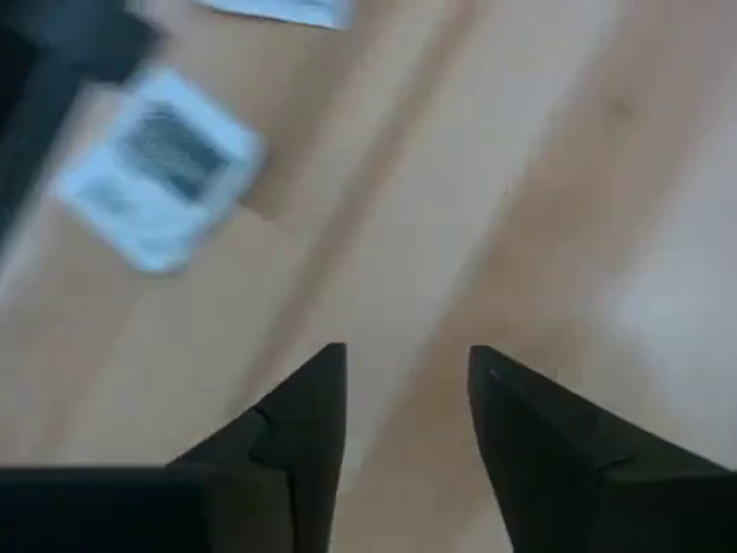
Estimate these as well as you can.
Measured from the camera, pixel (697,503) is 4.4 cm away.
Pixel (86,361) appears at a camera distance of 16.9 cm.
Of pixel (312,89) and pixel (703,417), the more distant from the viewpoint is pixel (312,89).
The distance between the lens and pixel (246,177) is 16.1 cm.
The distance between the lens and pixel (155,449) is 16.3 cm.
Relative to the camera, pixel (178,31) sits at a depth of 16.7 cm.
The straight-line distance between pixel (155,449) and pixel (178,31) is 14.0 cm.
